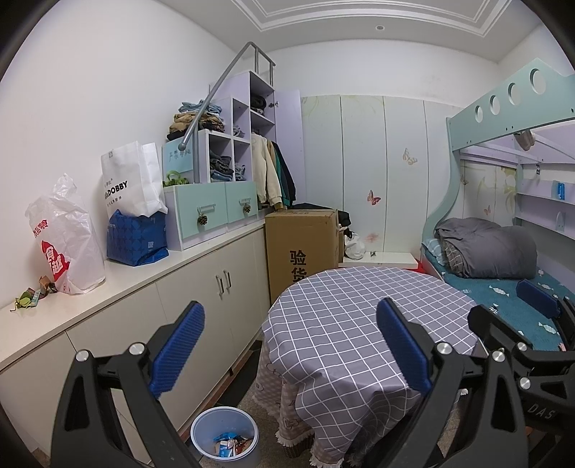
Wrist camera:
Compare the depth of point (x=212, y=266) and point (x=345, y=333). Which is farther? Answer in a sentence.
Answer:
Between point (x=212, y=266) and point (x=345, y=333), the object deeper in the scene is point (x=212, y=266).
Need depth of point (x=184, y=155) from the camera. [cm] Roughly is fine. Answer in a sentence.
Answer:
The camera is separated from point (x=184, y=155) by 107cm.
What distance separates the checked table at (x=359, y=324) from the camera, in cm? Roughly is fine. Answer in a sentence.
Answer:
In this image, the depth of the checked table at (x=359, y=324) is roughly 48cm.
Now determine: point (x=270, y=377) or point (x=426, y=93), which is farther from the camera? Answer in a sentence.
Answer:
Between point (x=270, y=377) and point (x=426, y=93), the one lying at greater depth is point (x=426, y=93).
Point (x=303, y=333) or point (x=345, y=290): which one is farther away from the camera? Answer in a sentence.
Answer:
Of point (x=303, y=333) and point (x=345, y=290), the one with the larger depth is point (x=345, y=290).
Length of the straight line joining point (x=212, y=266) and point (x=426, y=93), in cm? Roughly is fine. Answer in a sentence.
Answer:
The Euclidean distance from point (x=212, y=266) to point (x=426, y=93) measures 227cm.
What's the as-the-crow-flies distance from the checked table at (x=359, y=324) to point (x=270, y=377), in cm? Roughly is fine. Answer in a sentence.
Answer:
From the checked table at (x=359, y=324) to point (x=270, y=377) it is 31cm.
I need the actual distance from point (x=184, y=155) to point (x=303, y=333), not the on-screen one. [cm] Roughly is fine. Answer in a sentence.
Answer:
The segment joining point (x=184, y=155) and point (x=303, y=333) has a length of 110cm.
